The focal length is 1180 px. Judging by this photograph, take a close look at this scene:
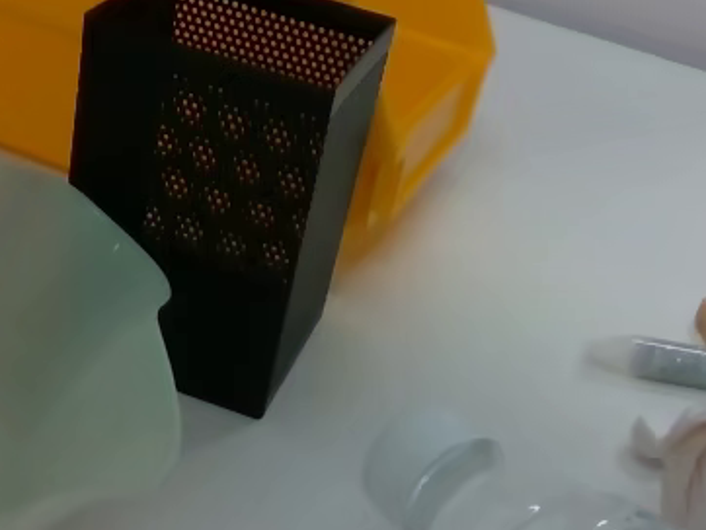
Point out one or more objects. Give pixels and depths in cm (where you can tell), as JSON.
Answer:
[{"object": "pale green fruit plate", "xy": [77, 341], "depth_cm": 31.1}, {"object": "black mesh pen holder", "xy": [233, 186]}]

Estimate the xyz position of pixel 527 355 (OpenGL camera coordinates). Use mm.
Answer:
(62, -32, -427)

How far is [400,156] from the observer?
41.0 centimetres

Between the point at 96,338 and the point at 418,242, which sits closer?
the point at 96,338

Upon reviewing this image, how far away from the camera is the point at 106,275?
1.048 ft

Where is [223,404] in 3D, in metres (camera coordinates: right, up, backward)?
(-0.040, -0.043, -0.361)

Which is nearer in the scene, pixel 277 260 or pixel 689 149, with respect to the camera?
pixel 277 260

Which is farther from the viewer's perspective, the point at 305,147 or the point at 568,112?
the point at 568,112

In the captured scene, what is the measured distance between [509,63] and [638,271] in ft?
0.779

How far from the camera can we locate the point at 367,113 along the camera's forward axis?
1.209 ft

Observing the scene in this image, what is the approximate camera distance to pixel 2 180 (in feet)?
1.142

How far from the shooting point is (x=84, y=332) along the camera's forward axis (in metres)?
0.311

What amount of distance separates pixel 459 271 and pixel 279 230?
0.156 metres

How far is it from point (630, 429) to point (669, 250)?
0.149m

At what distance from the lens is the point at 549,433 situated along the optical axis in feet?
1.277

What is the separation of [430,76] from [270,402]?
0.204 meters

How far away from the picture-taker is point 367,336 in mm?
416

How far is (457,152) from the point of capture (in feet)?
1.887
